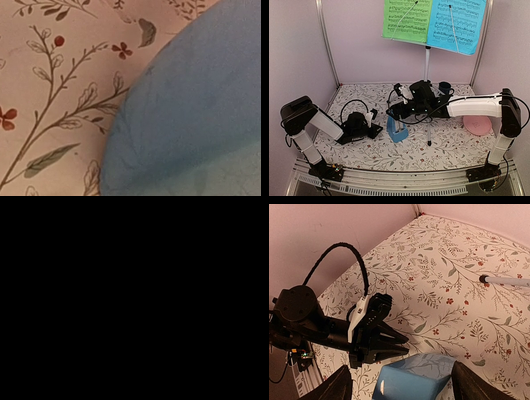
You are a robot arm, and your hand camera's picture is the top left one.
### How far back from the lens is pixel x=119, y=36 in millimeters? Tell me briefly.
186 mm, roughly.

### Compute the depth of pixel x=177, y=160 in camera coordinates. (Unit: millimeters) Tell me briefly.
95 mm from the camera.

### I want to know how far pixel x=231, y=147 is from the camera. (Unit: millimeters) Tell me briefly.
80 mm from the camera.

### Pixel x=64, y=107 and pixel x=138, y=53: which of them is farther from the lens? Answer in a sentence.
Pixel x=138, y=53, it's more distant.

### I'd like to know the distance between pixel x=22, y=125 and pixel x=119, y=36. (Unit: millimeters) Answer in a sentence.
My estimate is 86 mm.

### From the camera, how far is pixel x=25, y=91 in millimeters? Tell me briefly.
About 141 mm from the camera.

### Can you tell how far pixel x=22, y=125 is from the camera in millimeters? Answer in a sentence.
Its depth is about 132 mm.

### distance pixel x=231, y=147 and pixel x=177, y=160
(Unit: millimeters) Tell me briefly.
Around 21 mm, point to point.

